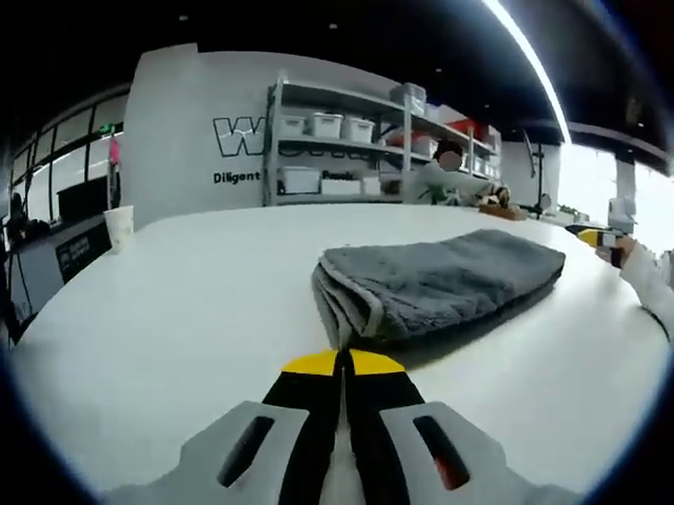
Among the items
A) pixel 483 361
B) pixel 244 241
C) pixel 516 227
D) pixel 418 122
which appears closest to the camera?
pixel 483 361

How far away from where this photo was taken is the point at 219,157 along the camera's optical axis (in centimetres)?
200.1

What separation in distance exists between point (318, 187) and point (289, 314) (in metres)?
2.239

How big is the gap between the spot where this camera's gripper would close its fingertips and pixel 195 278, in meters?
0.187

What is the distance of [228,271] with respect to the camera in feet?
0.780

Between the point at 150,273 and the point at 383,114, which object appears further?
the point at 383,114

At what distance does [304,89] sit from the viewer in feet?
5.698

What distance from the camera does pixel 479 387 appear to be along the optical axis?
91 mm

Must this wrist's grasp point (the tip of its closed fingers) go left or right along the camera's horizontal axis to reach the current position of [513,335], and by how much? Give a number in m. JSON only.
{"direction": "right", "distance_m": 0.140}

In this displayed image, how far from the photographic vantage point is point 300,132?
1.926 metres

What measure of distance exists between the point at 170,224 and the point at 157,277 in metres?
0.441

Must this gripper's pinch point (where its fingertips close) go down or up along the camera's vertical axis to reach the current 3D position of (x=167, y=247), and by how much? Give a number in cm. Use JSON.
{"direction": "up", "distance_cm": 5.9}

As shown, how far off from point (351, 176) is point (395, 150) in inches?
28.98

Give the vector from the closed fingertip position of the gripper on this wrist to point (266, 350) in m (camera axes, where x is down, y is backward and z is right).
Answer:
(0.011, -0.001, -0.044)

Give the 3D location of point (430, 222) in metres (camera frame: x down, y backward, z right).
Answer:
(-0.089, -0.625, 0.264)

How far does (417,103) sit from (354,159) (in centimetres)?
117.2

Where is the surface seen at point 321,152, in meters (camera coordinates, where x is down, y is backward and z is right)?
(-1.231, -2.542, -0.241)

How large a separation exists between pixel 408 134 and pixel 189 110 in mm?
2496

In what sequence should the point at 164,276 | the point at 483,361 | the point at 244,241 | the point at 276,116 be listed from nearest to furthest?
the point at 483,361 < the point at 164,276 < the point at 244,241 < the point at 276,116

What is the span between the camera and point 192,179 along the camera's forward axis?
1.905m

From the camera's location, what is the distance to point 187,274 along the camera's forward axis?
0.223 m

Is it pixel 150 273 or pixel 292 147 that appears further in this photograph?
pixel 292 147

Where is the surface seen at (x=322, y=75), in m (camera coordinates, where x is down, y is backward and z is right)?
(-2.275, -2.199, -0.239)

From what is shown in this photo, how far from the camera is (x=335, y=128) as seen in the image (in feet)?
6.170

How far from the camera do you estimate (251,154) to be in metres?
2.162

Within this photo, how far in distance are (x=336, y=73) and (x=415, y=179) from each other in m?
2.024
